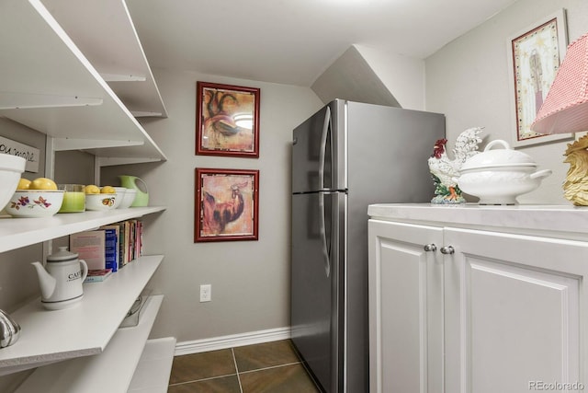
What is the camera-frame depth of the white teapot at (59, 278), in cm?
99.7
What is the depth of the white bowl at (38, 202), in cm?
75.5
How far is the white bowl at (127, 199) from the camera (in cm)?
148.8
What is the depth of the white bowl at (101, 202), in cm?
118.3
